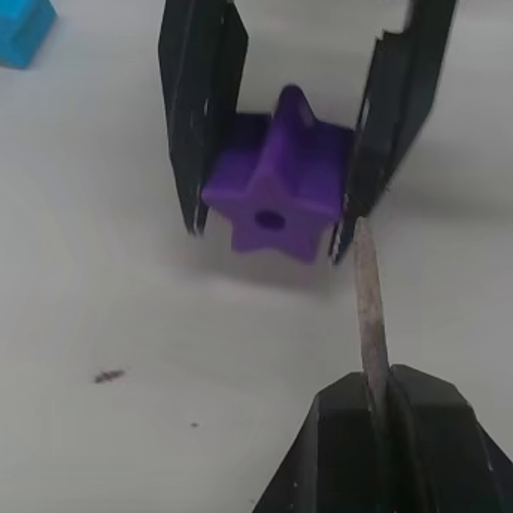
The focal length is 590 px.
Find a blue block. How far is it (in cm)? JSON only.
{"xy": [0, 20], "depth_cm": 17.6}
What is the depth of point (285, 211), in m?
0.13
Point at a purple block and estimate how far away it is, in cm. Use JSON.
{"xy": [278, 176], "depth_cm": 12.9}
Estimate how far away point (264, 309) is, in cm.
15.2
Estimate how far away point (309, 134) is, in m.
0.14
